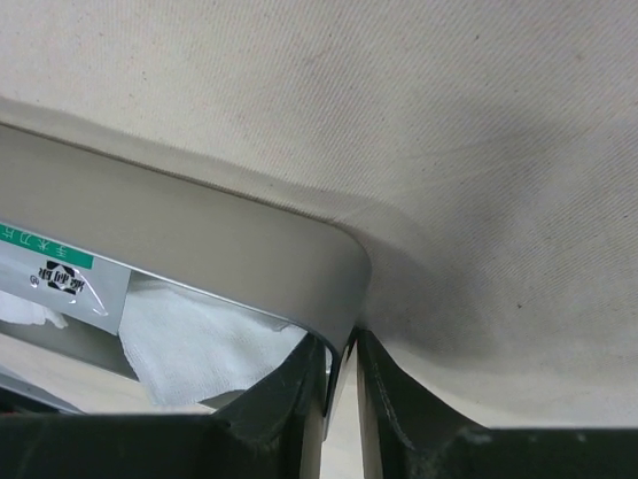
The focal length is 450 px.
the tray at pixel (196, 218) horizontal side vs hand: Left
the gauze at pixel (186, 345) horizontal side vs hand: Left
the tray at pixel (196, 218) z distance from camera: 10.9cm
